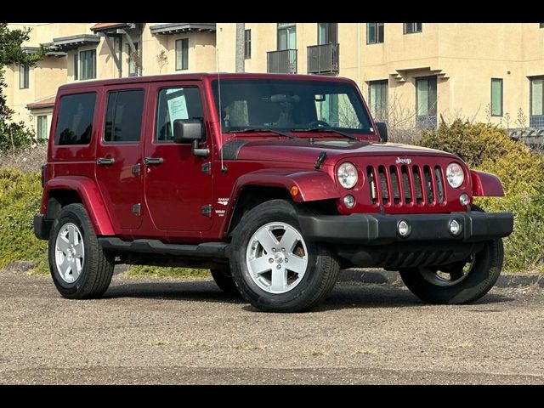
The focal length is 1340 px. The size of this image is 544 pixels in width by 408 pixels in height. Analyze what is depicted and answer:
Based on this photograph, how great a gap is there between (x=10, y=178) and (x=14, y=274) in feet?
20.6

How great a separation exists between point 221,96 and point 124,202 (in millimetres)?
1501

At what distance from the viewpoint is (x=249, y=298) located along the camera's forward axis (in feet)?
37.1

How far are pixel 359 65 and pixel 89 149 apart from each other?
3670 cm

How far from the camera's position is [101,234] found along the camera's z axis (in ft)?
42.6

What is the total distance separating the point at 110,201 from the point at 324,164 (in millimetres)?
3014

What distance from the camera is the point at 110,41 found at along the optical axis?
65625 millimetres

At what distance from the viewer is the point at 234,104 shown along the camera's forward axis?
12328 mm

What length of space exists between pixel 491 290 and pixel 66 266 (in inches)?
169

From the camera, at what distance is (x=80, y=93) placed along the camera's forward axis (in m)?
13.9

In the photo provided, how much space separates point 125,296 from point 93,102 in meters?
2.00

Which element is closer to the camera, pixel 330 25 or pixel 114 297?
pixel 114 297

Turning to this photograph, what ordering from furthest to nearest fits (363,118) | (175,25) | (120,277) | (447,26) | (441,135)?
(175,25)
(447,26)
(441,135)
(120,277)
(363,118)

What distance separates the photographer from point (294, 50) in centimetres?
5234

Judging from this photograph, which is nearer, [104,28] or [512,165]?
[512,165]

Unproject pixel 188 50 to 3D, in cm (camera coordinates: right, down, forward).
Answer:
(-376, -689, 6022)

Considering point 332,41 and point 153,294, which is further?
point 332,41

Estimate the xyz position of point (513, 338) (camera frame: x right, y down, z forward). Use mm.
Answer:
(1701, 948, 9438)

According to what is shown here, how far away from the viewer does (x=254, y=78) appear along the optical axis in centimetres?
1259

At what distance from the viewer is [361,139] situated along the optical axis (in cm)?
1260

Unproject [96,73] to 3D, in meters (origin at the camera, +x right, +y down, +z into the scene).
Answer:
(-8.88, -6.60, 67.88)

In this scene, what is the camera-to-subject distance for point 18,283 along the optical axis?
1564 cm

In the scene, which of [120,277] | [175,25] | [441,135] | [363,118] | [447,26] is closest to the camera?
[363,118]
